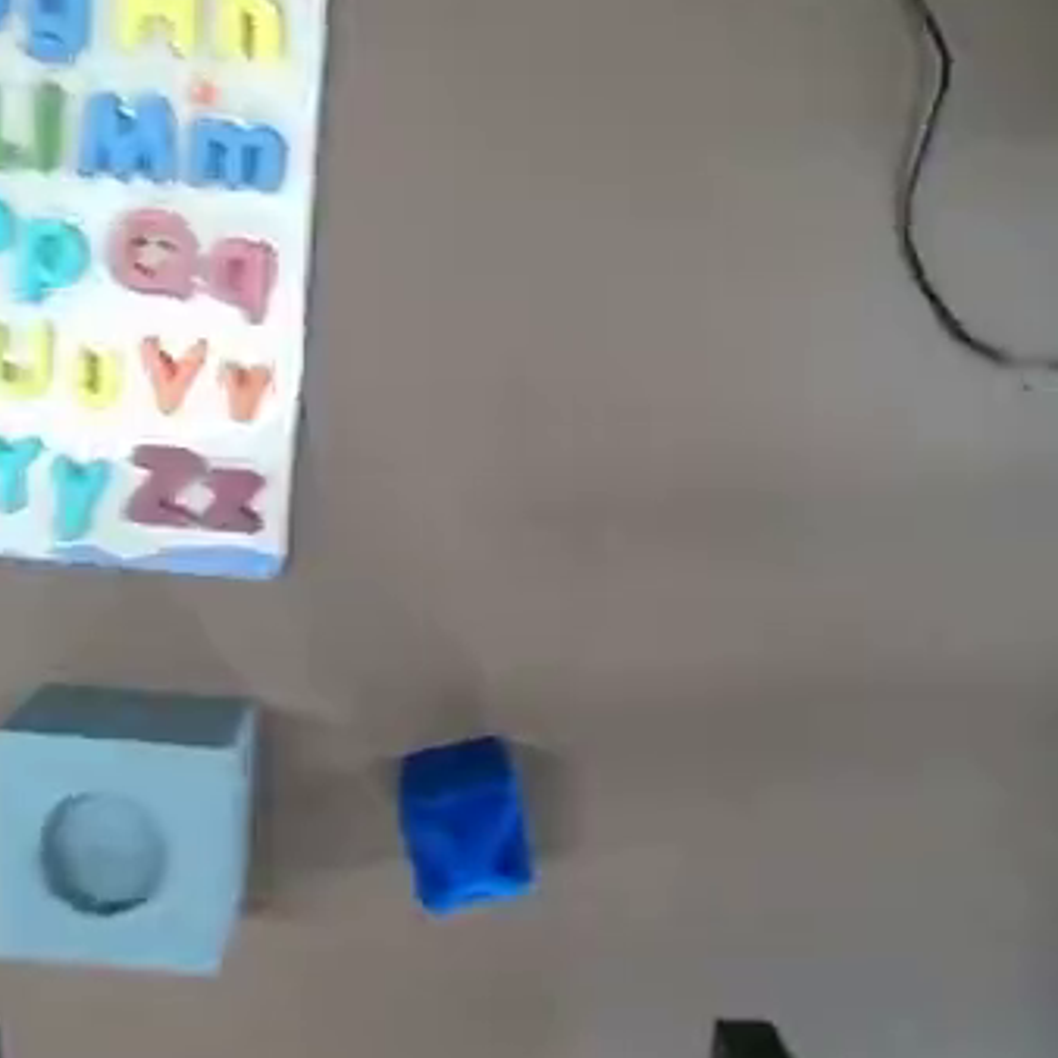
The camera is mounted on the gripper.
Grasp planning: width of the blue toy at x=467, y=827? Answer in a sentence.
Measured across, the blue toy at x=467, y=827 comes to 4.9 centimeters.

